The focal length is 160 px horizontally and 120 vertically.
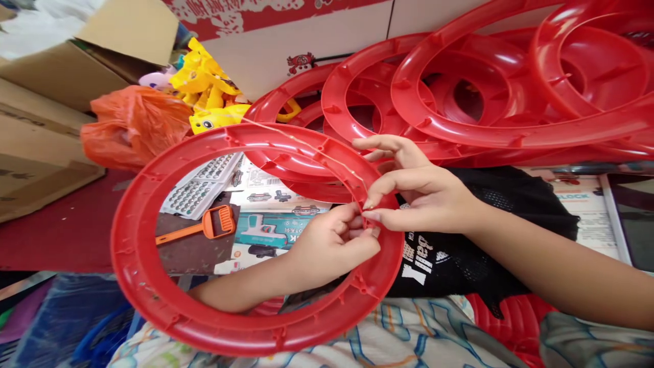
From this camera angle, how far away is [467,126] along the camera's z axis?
0.683ft

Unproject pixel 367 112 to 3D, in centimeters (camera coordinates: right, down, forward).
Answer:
(8.0, -20.5, 35.9)

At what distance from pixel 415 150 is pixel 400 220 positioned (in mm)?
75

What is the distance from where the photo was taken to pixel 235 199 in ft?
1.04

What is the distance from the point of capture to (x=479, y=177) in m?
0.20

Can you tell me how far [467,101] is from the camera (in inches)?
12.89

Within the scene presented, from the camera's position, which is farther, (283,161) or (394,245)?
(283,161)

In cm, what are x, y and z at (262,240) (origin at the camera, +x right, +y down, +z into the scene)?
(-11.5, 12.4, 27.4)

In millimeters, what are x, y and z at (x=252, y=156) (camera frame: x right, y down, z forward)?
(-135, -63, 281)

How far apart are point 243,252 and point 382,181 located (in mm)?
277

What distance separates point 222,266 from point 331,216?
25.4 cm

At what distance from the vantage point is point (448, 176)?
0.410 ft

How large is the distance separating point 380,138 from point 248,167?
302 millimetres

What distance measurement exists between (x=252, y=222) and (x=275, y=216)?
0.145 ft

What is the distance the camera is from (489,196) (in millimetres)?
201

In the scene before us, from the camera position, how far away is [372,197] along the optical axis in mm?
134

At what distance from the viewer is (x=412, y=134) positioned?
24.7cm

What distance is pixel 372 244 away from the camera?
136 millimetres

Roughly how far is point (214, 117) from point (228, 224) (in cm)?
27.2
